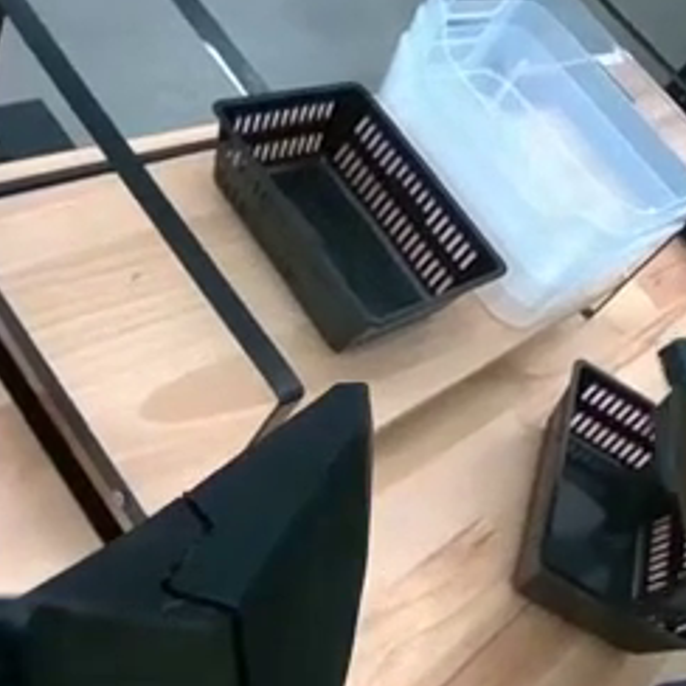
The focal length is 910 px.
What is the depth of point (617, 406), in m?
0.590
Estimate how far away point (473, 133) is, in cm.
55.5
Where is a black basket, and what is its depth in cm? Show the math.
Location: (364, 231)
Endpoints: (267, 252), (413, 151)
Size in the image = √((413 - 267)² + (252 - 151)²) = 178 px
True size ≈ 10.4 cm
Depth = focal length × true size / size in the image = 910 × 10.4 / 178 = 53.2 cm
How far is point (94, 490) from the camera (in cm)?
43.1
